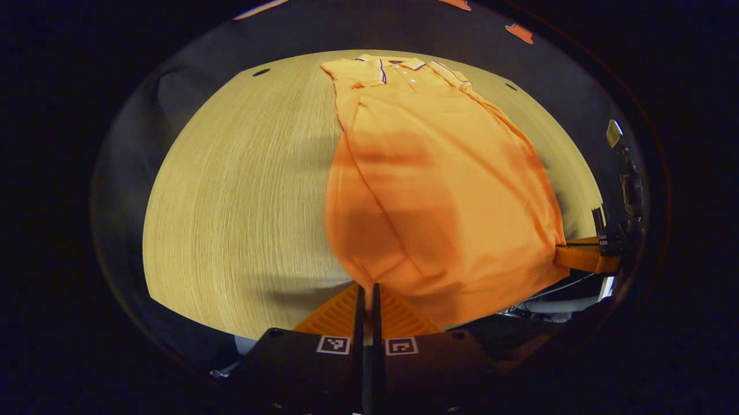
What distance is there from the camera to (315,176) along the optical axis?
7.36 inches

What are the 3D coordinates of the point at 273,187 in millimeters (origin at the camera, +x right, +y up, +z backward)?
(-104, 30, -182)

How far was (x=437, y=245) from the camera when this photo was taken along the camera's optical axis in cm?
15.3

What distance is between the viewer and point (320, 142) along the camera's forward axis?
0.668ft

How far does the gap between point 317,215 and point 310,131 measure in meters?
0.131

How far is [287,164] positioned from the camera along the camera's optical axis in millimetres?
192

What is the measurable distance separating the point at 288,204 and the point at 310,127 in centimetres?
12.5

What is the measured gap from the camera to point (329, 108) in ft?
0.752

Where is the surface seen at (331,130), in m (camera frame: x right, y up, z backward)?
(-0.048, 0.116, -0.211)

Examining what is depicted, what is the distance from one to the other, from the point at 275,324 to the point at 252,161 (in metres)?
0.215

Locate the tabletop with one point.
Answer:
(243, 189)

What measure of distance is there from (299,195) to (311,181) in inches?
0.81

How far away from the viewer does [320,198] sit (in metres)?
0.178

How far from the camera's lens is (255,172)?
0.188m

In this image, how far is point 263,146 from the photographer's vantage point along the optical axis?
20.2 cm
